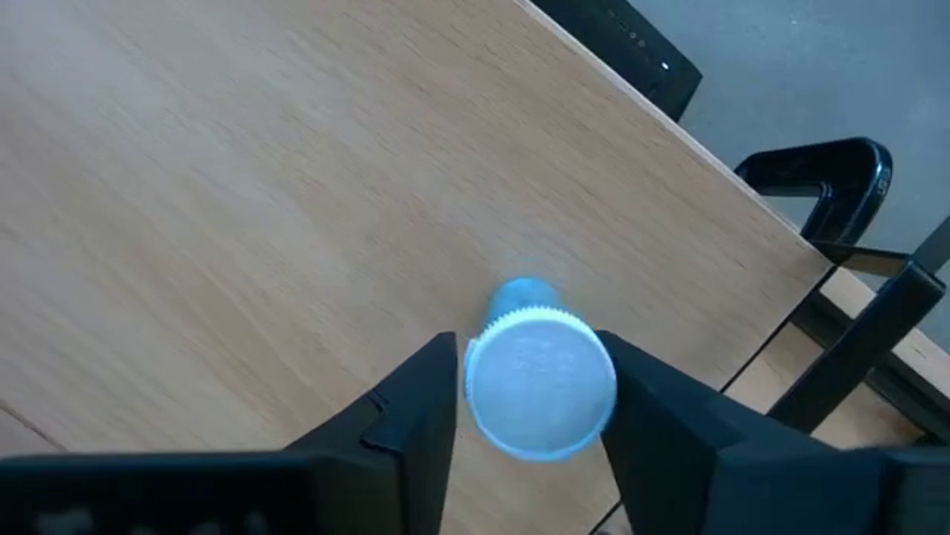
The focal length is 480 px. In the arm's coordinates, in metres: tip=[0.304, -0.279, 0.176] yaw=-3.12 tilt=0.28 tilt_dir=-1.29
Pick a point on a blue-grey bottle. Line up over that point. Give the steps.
Blue-grey bottle: pixel (538, 378)
Going straight down, the gripper lands at: (531, 348)
Error right in the image ≈ 0.000 m
Error up in the image ≈ 0.002 m
Image right, in the arm's axes = (cos(yaw), sin(yaw)) = (cos(-3.12), sin(-3.12)) = (-1.000, -0.022)
Image up, in the arm's axes = (-sin(yaw), cos(yaw)) = (0.022, -1.000)
Move = error right * image right + error up * image up = 0.000 * (-1.000, -0.022) + 0.002 * (0.022, -1.000) = (0.000, -0.002) m
New position = tip + move = (0.304, -0.279) + (0.000, -0.002) = (0.304, -0.281) m
Length of the move = sqrt(0.000^2 + (-0.002)^2) = 0.002 m
Lined up before moving (within 0.02 m)? 0.002 < 0.02, so yes
